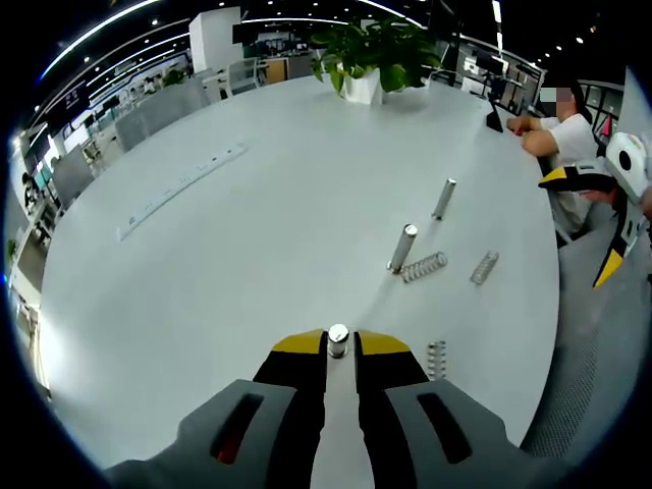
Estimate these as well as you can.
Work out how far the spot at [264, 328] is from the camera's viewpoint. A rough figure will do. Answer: It's about 17 centimeters away.
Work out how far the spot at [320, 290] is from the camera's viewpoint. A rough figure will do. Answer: It's about 19 centimeters away.
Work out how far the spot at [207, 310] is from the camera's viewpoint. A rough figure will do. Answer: It's about 17 centimeters away.
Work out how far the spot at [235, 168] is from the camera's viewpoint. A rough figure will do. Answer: It's about 32 centimeters away.
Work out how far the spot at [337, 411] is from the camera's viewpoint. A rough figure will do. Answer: It's about 12 centimeters away.
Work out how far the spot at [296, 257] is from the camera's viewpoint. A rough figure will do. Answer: It's about 21 centimeters away.
